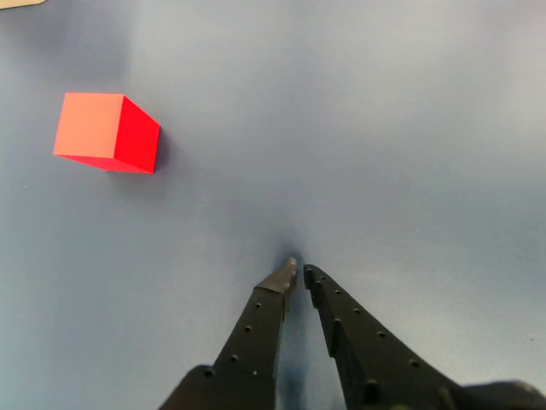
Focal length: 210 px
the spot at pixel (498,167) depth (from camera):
13.3 centimetres
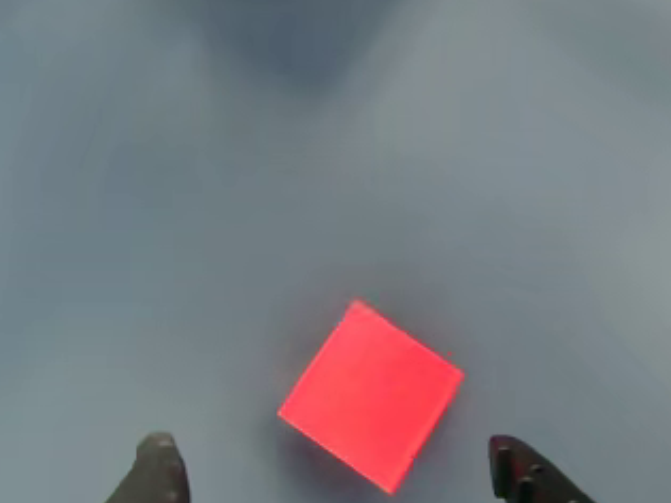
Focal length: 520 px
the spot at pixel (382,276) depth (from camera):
20.3 centimetres
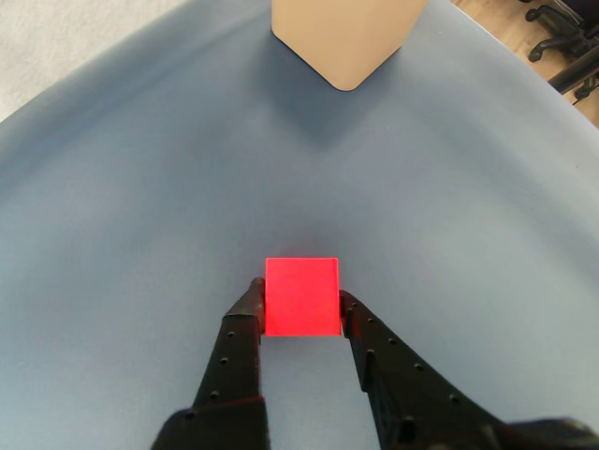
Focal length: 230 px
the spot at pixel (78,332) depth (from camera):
13.7 centimetres
